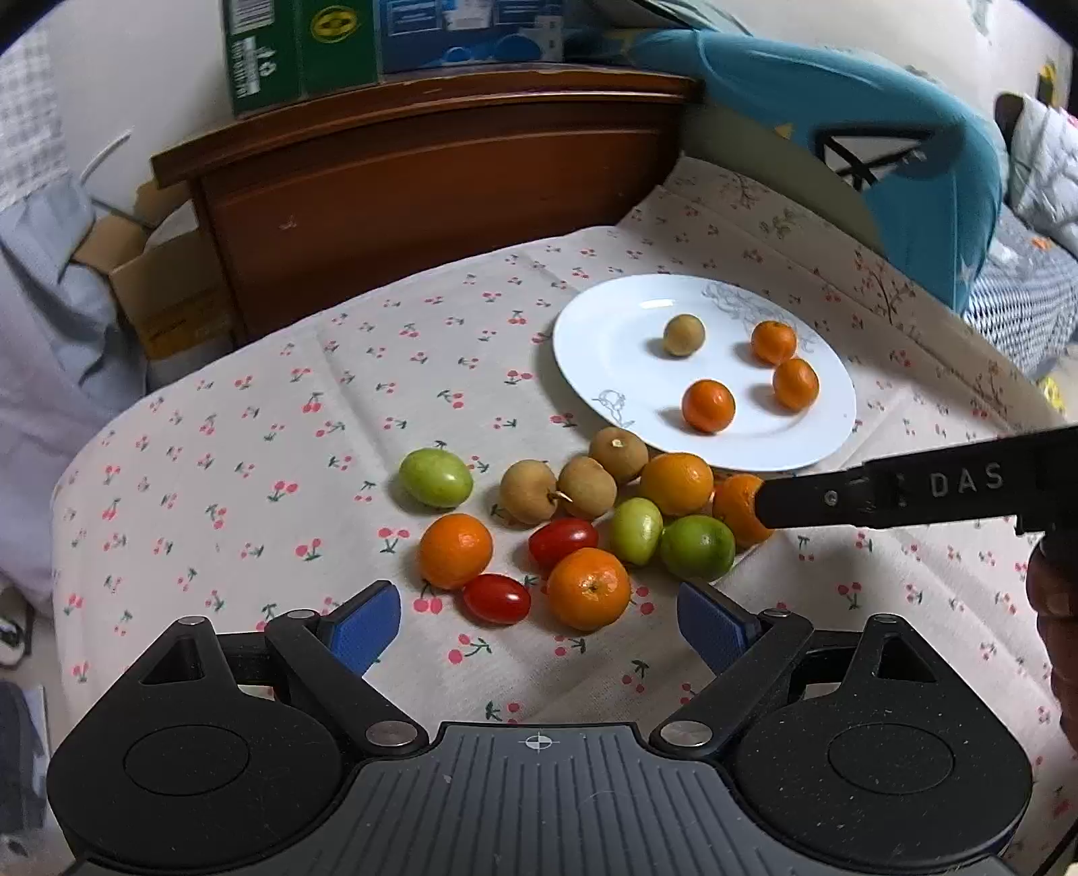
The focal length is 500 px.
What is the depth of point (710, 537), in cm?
20.3
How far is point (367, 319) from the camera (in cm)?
34.7
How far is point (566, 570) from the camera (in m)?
0.19
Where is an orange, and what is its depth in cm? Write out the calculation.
Location: (589, 588)
Opposite edges: (555, 615), (622, 565)
Span in the image = √((622 − 555)² + (615 − 565)²) = 84 px
True span ≈ 3.3 cm
Depth = focal length × true span / span in the image = 500 × 3.3 / 84 = 19.6 cm
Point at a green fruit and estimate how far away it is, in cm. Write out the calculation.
Location: (436, 478)
Opposite edges: (411, 452), (461, 502)
Span in the image = √((461 − 411)² + (502 − 452)²) = 71 px
True span ≈ 3.4 cm
Depth = focal length × true span / span in the image = 500 × 3.4 / 71 = 23.9 cm
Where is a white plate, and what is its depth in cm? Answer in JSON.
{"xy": [608, 333], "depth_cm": 33.1}
